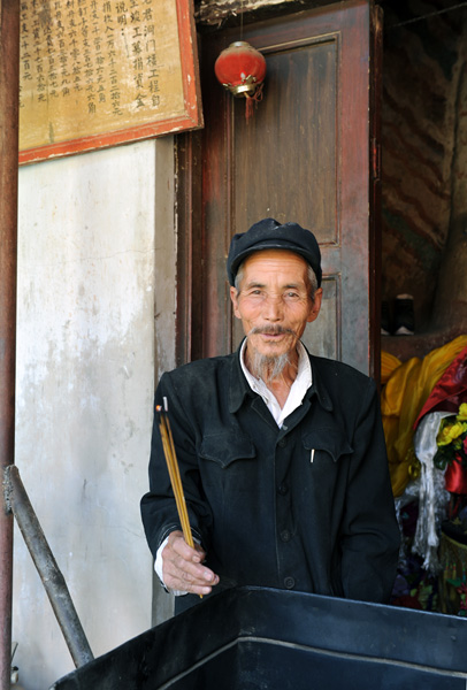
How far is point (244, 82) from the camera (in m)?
2.545
